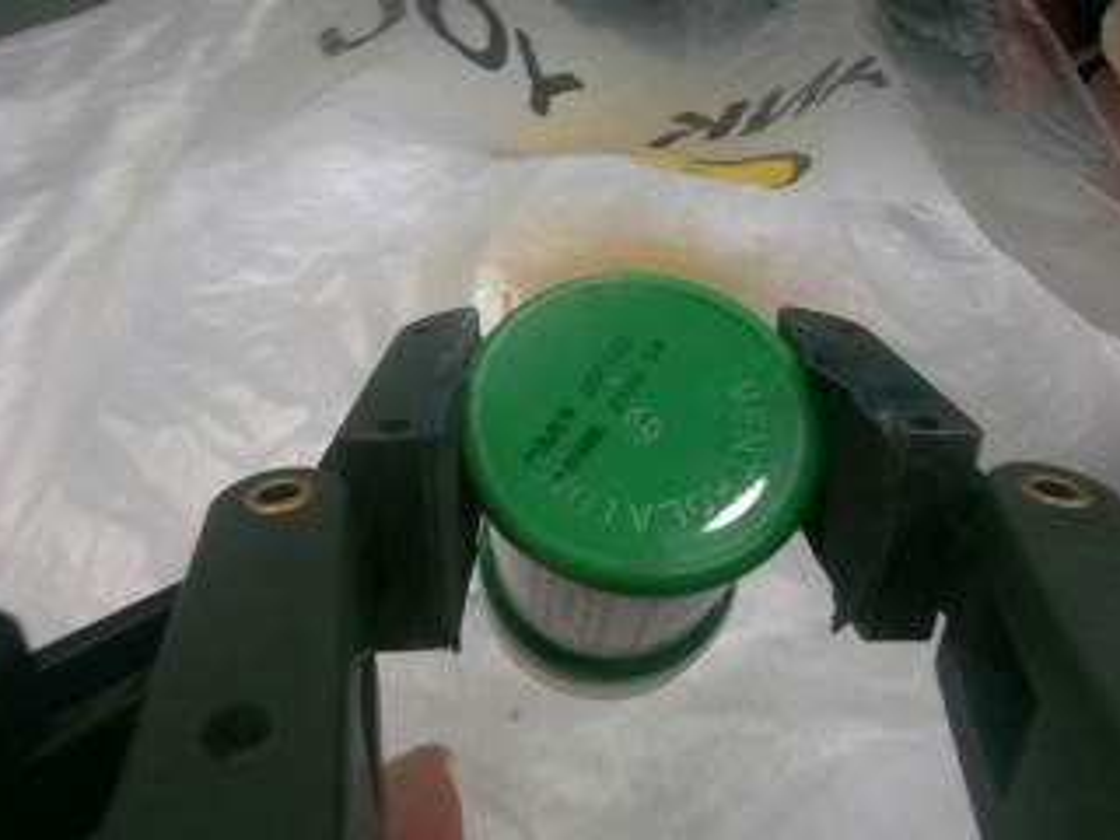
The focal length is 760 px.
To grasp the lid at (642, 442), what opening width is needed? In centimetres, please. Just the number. 3.4
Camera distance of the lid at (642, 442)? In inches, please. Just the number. 2.9
